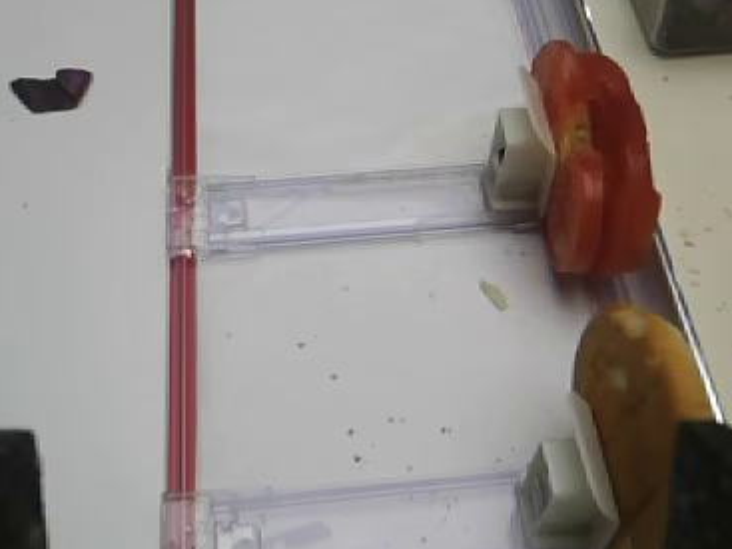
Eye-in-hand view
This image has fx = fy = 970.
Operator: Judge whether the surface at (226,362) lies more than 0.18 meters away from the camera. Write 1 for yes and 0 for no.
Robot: 1
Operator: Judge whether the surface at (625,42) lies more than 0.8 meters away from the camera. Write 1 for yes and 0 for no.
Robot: 0
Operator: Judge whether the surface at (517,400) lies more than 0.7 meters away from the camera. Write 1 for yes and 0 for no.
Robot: 0
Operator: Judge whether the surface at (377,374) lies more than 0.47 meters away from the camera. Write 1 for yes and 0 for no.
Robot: 0
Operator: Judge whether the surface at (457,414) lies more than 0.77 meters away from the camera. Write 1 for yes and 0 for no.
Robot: 0
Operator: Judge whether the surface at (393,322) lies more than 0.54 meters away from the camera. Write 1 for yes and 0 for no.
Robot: 0
